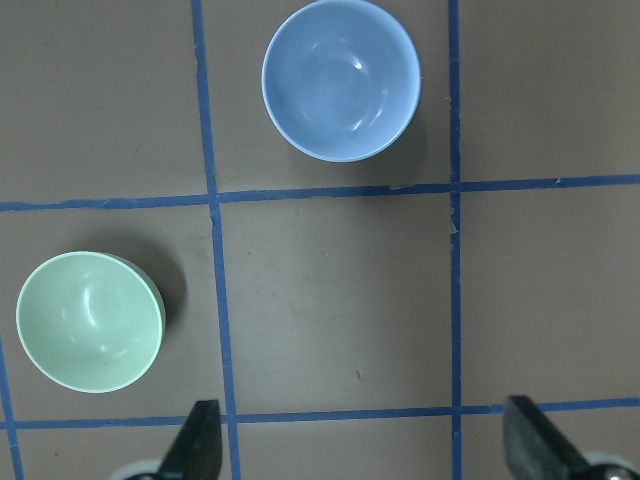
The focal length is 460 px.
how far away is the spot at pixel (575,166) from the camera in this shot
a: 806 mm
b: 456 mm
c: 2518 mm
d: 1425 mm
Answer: b
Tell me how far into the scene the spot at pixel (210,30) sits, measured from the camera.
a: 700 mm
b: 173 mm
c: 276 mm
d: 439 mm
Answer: d
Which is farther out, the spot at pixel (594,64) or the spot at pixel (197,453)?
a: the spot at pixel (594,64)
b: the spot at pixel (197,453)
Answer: a
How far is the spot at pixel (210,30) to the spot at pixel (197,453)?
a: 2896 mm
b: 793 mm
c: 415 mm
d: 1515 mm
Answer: c
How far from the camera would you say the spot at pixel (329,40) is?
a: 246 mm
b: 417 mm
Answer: b
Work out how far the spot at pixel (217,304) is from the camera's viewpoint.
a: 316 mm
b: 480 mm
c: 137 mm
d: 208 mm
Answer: b
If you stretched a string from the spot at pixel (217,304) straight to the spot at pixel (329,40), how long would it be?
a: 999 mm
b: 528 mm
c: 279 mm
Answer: c
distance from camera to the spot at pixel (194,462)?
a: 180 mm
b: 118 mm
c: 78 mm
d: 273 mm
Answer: b
